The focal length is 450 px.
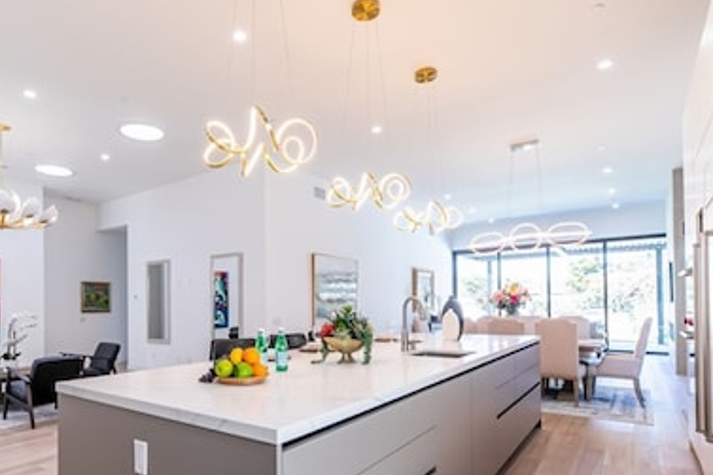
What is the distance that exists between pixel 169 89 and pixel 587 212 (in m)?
10.6

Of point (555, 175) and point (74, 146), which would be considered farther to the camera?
point (555, 175)

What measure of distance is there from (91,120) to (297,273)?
3.46 m

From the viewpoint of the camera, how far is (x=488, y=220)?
42.3 feet

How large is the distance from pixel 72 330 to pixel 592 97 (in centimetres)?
918

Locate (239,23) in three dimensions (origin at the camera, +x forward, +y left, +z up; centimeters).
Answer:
(360, 92, 157)

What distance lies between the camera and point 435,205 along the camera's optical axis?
5468mm

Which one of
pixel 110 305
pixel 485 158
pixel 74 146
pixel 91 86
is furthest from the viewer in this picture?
pixel 110 305

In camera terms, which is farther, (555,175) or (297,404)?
(555,175)

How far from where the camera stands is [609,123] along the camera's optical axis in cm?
631

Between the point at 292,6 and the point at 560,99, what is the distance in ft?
10.7

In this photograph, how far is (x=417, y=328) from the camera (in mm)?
8754

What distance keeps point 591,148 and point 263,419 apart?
7176mm

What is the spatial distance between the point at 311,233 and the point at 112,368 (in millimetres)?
3616

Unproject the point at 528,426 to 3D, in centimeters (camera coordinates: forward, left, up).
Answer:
(405, -148, -170)

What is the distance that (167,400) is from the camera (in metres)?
1.49

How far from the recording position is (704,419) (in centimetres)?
245

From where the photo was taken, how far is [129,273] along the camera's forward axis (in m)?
8.15

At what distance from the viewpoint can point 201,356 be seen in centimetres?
692

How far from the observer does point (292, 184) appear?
7.15 metres

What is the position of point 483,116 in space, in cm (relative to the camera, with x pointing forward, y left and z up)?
(579, -138, 132)

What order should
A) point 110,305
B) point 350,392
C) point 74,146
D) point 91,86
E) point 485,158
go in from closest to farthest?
1. point 350,392
2. point 91,86
3. point 74,146
4. point 485,158
5. point 110,305
